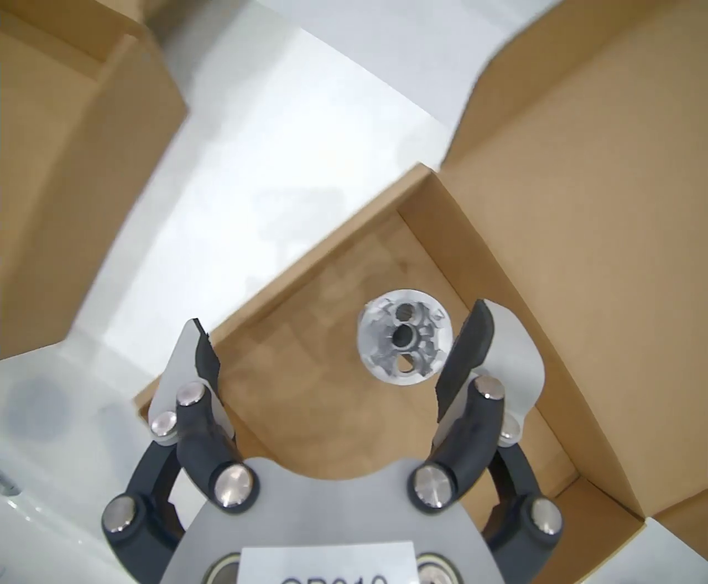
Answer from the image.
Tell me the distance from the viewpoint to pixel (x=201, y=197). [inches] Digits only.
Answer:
8.0
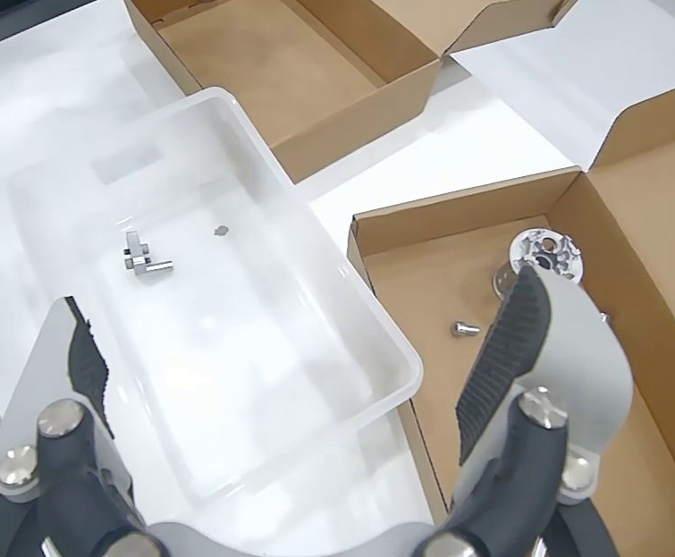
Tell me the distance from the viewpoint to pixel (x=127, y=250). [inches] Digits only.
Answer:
15.3
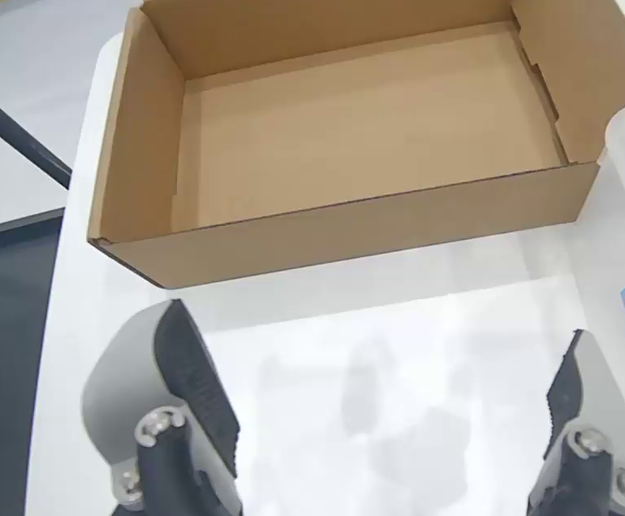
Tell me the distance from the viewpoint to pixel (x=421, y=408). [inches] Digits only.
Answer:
8.0
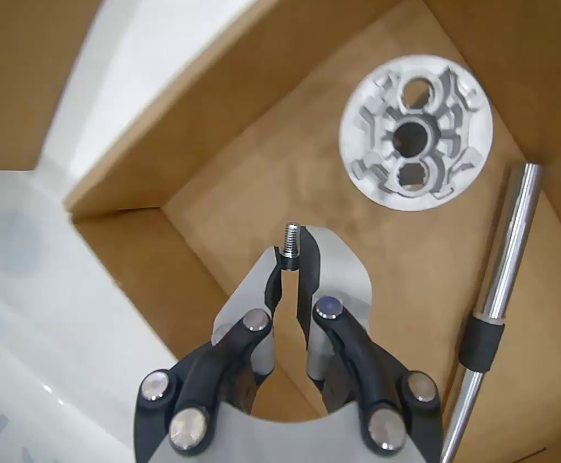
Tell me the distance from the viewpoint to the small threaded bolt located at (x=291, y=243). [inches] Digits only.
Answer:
4.9
